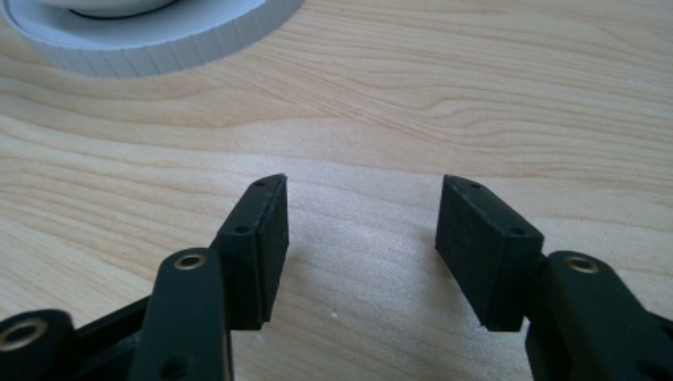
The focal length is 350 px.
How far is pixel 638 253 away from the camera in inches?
4.22

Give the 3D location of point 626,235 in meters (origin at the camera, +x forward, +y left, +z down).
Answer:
(0.110, -0.093, 0.015)

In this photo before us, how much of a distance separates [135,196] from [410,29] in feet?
0.472

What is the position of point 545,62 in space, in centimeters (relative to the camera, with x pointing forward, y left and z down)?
(15.3, -9.4, -5.7)

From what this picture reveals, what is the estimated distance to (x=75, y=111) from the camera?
0.151m

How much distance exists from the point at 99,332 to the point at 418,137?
0.375 feet

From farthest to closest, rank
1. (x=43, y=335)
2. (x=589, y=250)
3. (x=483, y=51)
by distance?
(x=483, y=51), (x=589, y=250), (x=43, y=335)

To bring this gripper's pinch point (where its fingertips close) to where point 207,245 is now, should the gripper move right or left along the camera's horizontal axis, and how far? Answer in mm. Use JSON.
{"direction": "left", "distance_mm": 52}

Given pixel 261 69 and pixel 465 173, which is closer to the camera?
pixel 465 173

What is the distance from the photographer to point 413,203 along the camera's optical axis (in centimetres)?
12.0

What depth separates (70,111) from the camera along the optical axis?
0.497 ft

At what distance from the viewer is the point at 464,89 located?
0.147m

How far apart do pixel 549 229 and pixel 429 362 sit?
0.059 meters

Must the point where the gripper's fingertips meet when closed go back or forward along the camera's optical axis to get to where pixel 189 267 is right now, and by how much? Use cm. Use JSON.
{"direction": "back", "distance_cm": 4.7}

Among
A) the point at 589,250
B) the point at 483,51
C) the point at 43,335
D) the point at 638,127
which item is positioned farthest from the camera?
the point at 483,51

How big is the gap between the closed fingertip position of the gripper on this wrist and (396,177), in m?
0.022

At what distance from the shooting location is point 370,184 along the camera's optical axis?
12.5 centimetres

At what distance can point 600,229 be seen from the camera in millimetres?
112

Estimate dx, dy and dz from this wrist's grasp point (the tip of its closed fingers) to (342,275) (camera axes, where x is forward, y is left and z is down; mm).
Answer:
(-4, 7, 20)

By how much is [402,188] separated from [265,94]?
2.89 inches

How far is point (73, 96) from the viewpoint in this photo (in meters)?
0.157

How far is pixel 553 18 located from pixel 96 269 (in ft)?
0.736

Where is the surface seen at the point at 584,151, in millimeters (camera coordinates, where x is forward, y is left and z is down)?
(128, -93, -14)

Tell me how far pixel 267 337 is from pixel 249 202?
0.043 m

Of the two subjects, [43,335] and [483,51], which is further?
[483,51]

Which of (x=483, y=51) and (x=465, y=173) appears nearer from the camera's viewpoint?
(x=465, y=173)

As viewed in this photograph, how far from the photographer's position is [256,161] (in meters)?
0.133
